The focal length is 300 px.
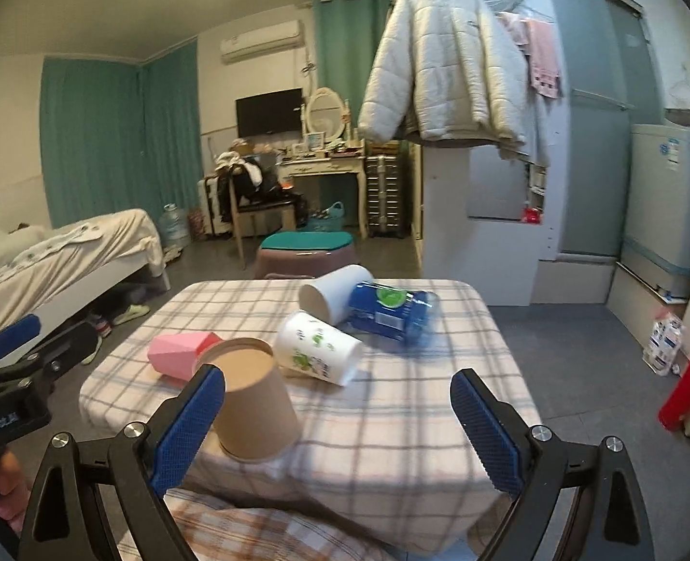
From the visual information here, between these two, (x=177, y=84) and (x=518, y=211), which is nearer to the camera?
(x=518, y=211)

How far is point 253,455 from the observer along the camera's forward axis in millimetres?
226

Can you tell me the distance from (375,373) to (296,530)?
20.0cm

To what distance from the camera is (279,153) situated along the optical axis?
2706 mm

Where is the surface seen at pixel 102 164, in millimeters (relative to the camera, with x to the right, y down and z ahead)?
(-2704, -1316, 2316)

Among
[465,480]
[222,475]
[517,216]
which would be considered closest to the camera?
[465,480]

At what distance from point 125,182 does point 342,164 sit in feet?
8.728

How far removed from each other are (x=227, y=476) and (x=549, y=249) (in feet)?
5.260

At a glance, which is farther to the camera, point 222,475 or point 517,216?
point 517,216

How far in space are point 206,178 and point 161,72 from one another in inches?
73.94

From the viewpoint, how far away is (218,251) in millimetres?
2541

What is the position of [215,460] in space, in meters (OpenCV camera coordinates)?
(-0.123, 0.172, 0.227)

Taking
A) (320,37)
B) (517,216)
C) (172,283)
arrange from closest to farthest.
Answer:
(517,216) → (172,283) → (320,37)

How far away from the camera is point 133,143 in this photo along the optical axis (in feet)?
9.022

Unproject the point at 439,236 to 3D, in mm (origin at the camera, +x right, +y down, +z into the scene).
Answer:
(437, -203, 1320)

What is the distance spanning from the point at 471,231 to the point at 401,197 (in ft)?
4.054

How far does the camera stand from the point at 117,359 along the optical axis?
13.98 inches

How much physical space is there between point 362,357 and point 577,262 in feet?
5.043

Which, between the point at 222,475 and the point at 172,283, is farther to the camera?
the point at 172,283

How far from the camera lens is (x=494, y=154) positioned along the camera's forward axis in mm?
1234

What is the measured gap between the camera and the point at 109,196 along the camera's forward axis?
251.7 cm

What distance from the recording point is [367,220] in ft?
8.292

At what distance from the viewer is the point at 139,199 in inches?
119.28
